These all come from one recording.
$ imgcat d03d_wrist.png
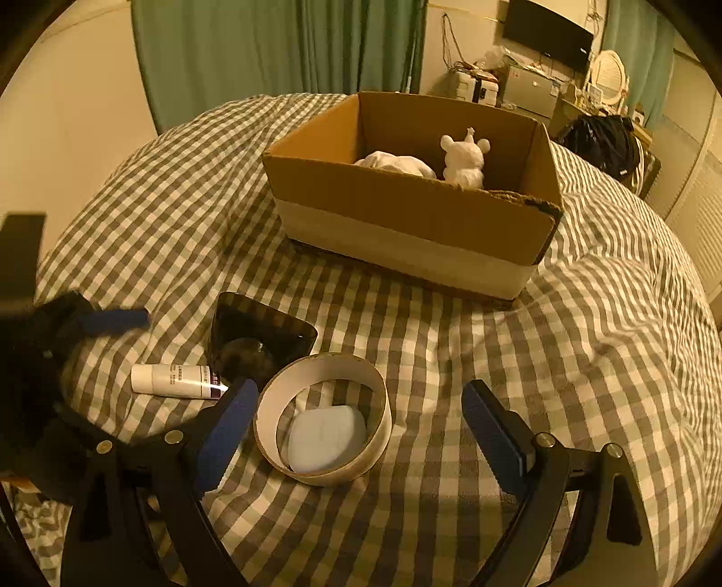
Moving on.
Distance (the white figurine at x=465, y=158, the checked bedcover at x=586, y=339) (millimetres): 217
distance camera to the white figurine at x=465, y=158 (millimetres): 251
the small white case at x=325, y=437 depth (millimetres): 150
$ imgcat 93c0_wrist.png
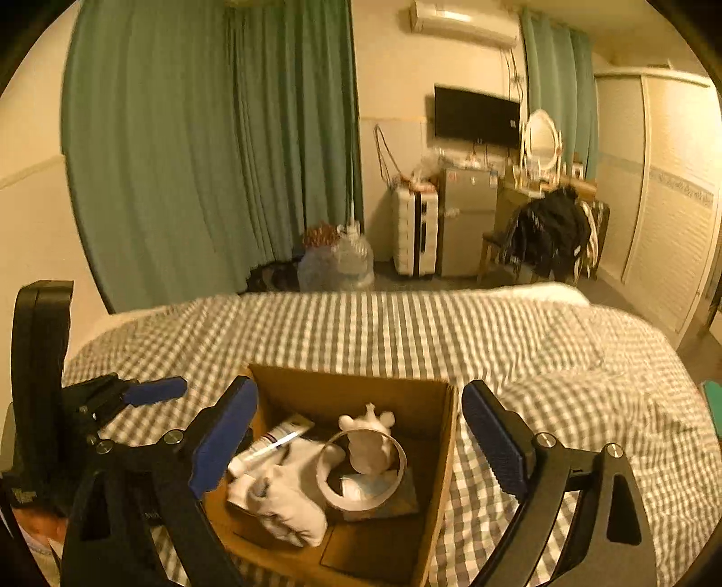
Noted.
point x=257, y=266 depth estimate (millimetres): 2199
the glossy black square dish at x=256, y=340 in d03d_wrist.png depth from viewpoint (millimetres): 176
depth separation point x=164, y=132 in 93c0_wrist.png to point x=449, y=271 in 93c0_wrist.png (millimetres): 1051
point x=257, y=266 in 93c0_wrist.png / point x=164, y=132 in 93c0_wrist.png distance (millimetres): 1416
